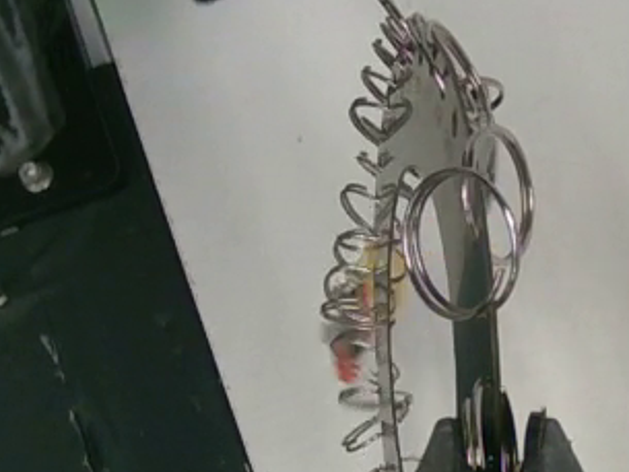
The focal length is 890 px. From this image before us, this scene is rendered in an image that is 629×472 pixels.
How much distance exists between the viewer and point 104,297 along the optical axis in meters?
0.416

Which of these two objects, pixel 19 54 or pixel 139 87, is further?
pixel 139 87

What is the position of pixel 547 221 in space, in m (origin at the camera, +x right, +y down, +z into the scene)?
(0.105, -0.007, 0.393)

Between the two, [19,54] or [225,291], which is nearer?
[19,54]

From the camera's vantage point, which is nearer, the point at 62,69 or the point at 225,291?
the point at 225,291

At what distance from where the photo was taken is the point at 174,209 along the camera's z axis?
0.426 meters

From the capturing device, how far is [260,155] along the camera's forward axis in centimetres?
42.8

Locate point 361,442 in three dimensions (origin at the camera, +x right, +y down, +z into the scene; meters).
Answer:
(0.020, 0.087, 0.374)

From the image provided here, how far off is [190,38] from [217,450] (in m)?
0.197

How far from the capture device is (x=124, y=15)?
1.527 feet

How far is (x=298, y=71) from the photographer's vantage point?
17.33 inches

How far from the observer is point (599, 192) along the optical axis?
15.49 inches

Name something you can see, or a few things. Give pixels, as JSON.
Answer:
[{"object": "keyring", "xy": [454, 242]}]

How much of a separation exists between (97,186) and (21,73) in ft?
1.061

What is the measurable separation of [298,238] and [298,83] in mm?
77

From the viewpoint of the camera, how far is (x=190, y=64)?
45.0cm

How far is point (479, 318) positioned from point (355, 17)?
33.1 centimetres

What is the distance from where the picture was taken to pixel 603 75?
1.355 ft
